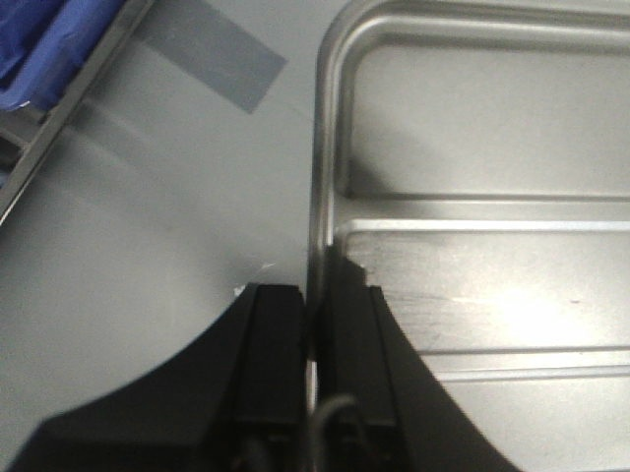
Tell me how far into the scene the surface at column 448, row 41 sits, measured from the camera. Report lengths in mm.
~132 mm
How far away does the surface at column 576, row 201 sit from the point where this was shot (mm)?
~145 mm
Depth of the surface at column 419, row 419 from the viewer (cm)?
~6.9 cm
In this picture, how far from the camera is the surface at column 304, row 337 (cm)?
~10.1 cm
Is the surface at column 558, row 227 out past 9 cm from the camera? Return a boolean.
True
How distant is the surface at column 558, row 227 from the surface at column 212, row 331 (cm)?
~11.1 cm
